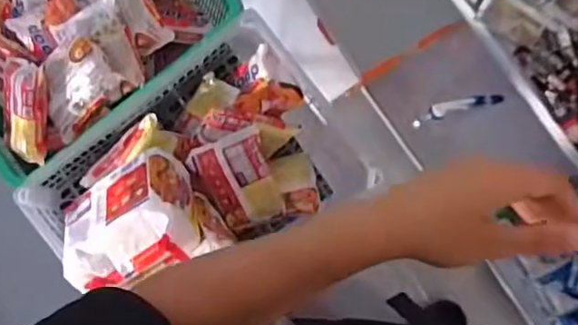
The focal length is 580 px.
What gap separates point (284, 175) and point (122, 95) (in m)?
0.283

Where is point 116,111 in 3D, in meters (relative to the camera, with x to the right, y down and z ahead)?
(-0.259, -0.078, 0.852)

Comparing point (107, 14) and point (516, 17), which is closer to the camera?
point (107, 14)

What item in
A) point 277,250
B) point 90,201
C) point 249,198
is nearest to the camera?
point 277,250

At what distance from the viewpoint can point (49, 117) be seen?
83.9cm

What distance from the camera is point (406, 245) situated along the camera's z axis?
41.5 cm

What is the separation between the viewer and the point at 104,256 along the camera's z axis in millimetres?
742

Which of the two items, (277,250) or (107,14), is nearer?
(277,250)

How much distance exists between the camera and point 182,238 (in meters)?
0.742

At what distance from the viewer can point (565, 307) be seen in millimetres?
1263

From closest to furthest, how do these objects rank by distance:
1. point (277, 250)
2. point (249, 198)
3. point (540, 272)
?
1. point (277, 250)
2. point (249, 198)
3. point (540, 272)

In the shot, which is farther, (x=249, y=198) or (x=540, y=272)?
(x=540, y=272)

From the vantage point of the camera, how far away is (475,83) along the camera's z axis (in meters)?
1.222

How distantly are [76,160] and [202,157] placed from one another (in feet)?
0.637

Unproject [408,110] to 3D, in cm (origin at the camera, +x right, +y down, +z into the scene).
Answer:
(22.0, -9.7, 125.5)

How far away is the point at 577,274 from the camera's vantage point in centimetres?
124.7

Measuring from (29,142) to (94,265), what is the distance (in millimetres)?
214

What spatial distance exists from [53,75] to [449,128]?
0.763 m

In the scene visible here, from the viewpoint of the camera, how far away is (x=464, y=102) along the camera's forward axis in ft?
3.867

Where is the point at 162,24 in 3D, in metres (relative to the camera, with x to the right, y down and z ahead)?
(-0.184, -0.196, 0.841)

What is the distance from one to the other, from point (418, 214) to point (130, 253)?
0.446 meters

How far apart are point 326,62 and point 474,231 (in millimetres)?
782

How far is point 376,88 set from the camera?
4.139 feet
